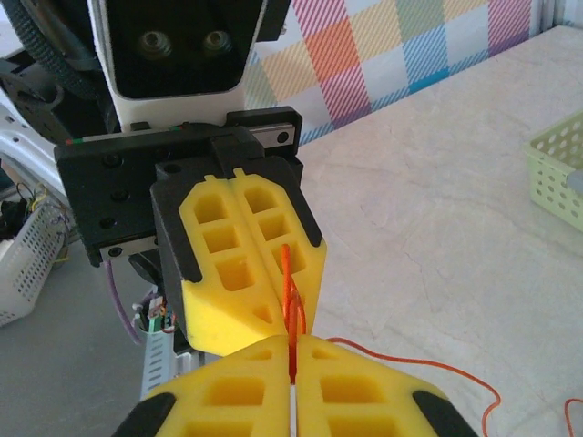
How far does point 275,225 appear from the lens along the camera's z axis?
0.124m

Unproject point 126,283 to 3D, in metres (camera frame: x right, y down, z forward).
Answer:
(-0.272, 0.108, 0.602)

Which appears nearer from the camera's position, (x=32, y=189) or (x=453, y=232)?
(x=453, y=232)

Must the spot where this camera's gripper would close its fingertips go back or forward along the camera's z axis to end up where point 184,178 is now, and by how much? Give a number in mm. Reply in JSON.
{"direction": "forward", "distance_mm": 30}

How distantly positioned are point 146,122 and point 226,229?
0.191ft

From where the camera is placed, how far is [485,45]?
0.721 m

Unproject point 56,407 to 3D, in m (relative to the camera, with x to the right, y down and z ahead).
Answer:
(-0.306, 0.250, 0.472)

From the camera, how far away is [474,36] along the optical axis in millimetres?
704

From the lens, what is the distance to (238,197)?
0.123m

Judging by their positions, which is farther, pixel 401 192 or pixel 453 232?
pixel 401 192

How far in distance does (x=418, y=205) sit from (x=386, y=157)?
0.129m

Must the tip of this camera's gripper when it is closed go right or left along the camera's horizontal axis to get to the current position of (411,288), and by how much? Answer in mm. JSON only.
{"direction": "right", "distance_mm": 137}

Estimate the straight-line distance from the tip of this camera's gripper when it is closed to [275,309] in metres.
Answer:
0.016

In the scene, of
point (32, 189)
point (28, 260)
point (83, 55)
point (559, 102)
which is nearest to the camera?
point (83, 55)

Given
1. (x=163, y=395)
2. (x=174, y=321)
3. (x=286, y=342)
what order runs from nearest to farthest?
(x=163, y=395) < (x=286, y=342) < (x=174, y=321)

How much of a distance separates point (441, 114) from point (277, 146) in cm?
52.9

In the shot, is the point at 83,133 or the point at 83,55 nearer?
the point at 83,55

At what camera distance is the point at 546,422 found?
0.276 m

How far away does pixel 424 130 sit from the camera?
1.938 feet

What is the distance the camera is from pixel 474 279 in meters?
0.379

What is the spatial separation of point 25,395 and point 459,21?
3.159ft

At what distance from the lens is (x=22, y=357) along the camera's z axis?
1.871 ft

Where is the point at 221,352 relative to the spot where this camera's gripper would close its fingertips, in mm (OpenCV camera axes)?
(-22, 7, 21)

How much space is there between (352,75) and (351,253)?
40.4 cm

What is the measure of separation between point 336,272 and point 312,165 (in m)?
0.249

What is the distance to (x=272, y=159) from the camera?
13.7 centimetres

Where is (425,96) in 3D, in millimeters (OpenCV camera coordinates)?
(257, -229, 659)
